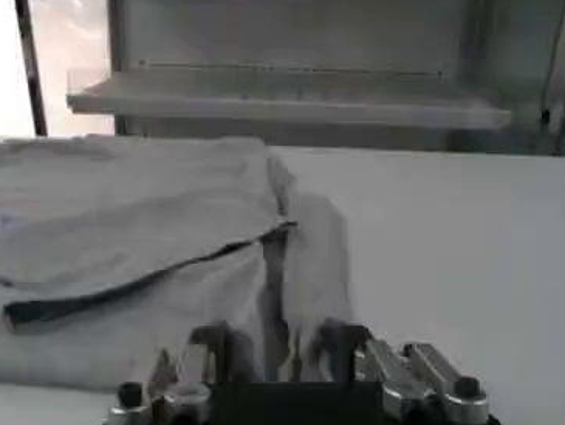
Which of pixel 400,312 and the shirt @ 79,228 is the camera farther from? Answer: The shirt @ 79,228 is further.
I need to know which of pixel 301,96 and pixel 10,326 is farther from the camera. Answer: Pixel 301,96, by depth.
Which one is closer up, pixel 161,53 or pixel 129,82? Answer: The closer one is pixel 129,82.
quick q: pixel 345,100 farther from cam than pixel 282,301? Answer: yes
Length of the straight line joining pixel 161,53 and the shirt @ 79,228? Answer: Straight line: 117.5 centimetres.
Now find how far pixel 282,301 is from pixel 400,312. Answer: Approximately 5.9 centimetres.
